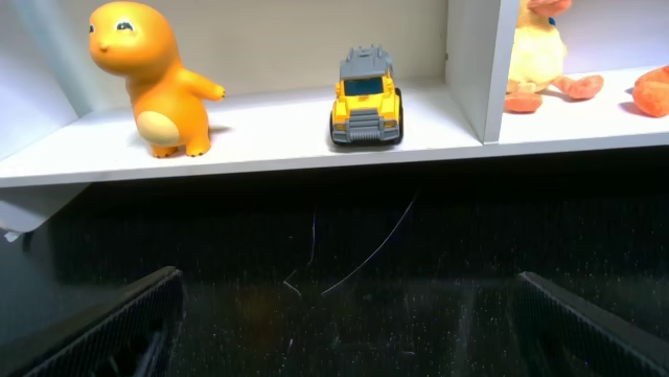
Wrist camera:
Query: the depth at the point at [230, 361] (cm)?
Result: around 25.2cm
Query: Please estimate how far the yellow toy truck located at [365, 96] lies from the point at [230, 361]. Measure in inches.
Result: around 9.2in
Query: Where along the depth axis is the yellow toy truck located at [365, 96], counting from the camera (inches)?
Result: around 11.2in
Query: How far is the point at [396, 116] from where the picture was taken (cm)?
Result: around 27.1cm
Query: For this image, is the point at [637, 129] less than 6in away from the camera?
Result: no
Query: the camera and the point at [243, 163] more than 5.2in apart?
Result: yes
